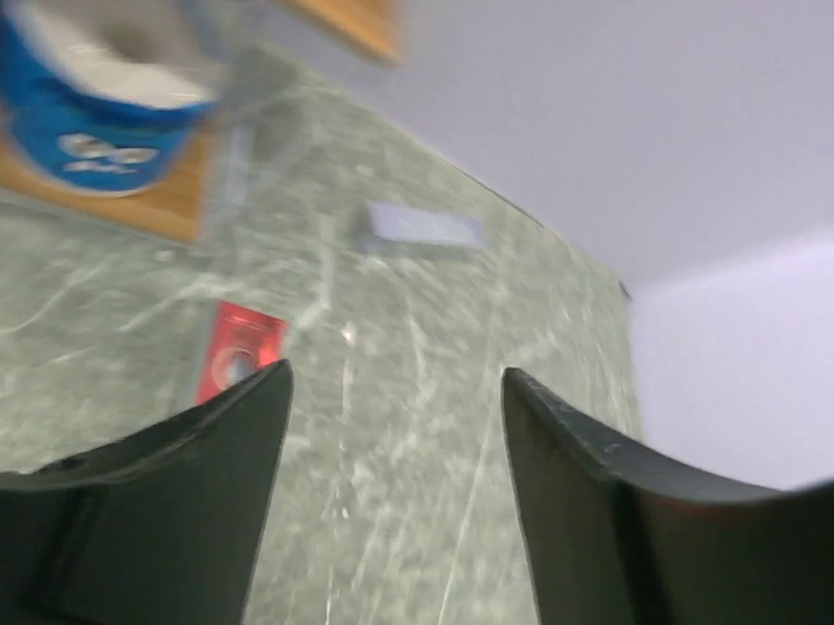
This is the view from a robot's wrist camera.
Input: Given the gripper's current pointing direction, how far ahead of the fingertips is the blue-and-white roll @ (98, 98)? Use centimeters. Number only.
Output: 18.4
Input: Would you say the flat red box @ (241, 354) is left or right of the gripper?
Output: left
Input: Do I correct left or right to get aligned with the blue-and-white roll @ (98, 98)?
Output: left
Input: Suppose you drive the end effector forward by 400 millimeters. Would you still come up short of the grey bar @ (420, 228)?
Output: no
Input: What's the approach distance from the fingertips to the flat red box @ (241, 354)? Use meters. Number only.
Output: 0.131
